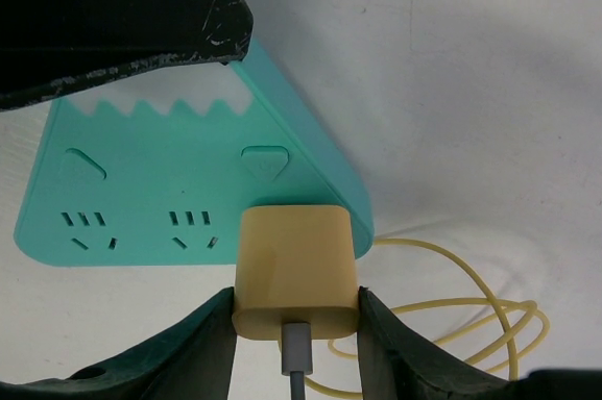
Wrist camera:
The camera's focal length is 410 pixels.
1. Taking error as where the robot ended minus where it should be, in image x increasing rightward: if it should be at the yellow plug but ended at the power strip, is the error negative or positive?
Negative
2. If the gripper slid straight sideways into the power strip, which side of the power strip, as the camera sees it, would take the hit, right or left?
Right
